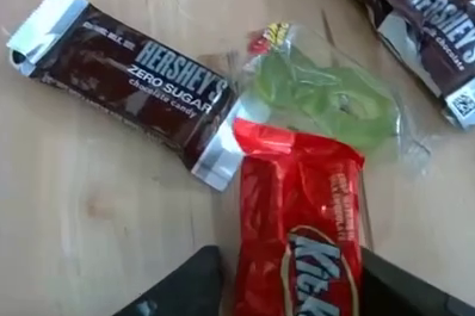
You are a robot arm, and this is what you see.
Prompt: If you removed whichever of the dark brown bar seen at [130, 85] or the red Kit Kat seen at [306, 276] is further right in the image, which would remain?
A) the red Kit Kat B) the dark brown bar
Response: B)

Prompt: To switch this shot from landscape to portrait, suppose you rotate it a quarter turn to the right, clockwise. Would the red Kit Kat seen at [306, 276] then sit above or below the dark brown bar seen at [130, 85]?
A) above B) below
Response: B)

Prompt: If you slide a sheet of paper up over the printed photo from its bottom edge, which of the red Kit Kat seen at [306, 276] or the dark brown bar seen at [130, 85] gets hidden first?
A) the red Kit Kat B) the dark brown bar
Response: A)

